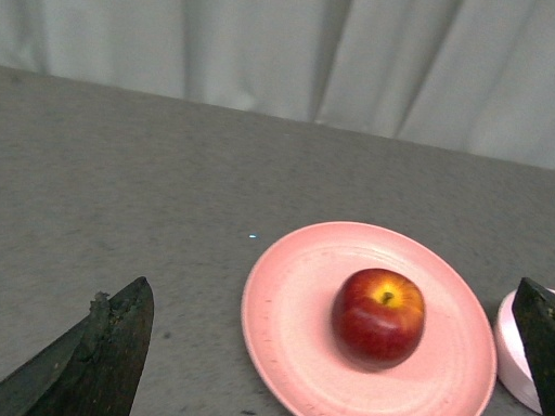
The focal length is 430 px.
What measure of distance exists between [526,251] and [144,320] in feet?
1.80

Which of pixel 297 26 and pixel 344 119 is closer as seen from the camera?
pixel 297 26

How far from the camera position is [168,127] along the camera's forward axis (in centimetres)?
60.4

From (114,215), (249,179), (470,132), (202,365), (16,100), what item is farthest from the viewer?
(470,132)

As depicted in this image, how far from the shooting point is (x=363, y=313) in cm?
33.2

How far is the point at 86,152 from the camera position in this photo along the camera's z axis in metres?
0.54

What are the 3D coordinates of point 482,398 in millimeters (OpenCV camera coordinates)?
(168, 155, 344)

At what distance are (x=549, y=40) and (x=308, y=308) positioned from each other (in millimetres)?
467

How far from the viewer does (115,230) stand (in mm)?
454

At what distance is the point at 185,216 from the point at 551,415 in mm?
429

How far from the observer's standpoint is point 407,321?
32.8 centimetres

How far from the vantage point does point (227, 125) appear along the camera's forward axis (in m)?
0.63

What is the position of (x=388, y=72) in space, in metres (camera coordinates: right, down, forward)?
(0.154, -0.188, 0.595)

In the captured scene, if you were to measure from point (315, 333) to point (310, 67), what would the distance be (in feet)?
1.23

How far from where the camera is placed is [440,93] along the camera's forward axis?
1.960ft

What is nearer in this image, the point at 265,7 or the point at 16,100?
the point at 265,7

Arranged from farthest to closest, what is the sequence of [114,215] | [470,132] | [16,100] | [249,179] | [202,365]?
[470,132], [16,100], [249,179], [114,215], [202,365]

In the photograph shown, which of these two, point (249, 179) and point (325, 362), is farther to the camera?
point (249, 179)

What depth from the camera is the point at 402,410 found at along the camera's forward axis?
13.74 inches

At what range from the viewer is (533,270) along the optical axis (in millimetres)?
504

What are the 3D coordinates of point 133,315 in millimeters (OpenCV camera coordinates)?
(-29, 22, 87)

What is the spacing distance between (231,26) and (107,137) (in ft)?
0.72

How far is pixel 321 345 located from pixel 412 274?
0.13 metres
